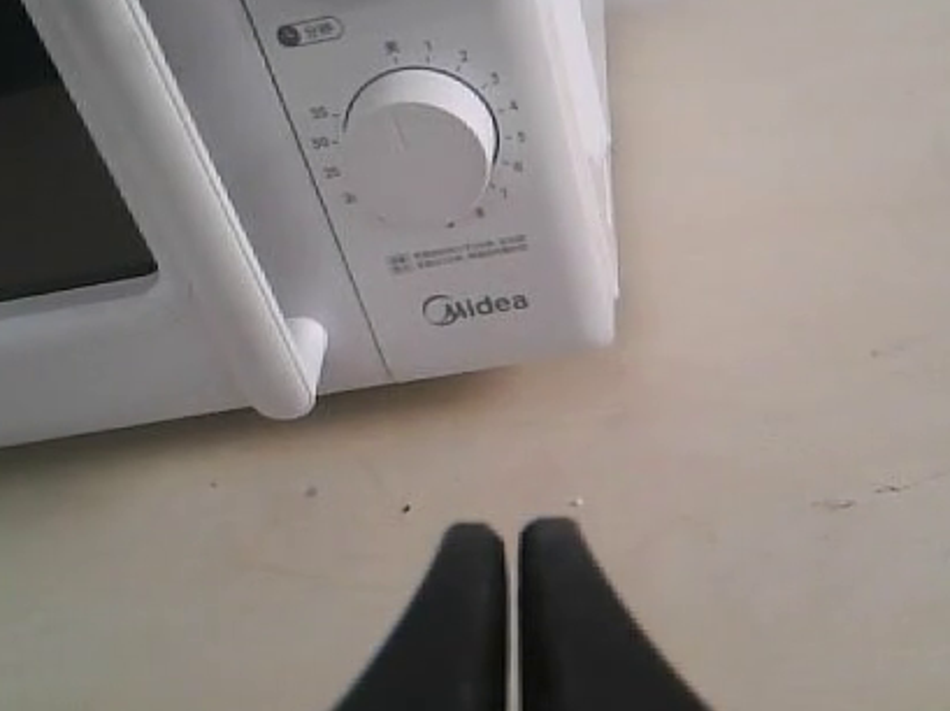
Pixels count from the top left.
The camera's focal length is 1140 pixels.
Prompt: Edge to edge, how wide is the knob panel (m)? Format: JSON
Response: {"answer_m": 0.044}

